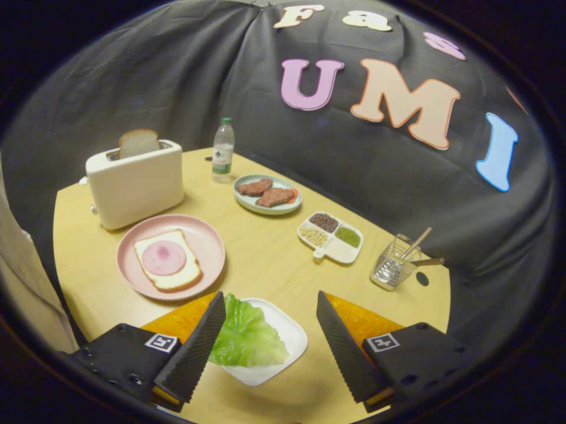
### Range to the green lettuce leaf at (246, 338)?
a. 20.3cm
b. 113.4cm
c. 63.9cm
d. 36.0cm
a.

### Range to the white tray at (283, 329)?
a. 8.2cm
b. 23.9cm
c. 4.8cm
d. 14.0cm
b.

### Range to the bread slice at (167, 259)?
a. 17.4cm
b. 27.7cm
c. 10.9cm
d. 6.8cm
b.

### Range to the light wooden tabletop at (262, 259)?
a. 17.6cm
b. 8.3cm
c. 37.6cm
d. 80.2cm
c.

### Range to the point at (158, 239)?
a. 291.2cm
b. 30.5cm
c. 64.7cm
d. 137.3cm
b.

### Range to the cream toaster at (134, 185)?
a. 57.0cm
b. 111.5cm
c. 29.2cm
c.

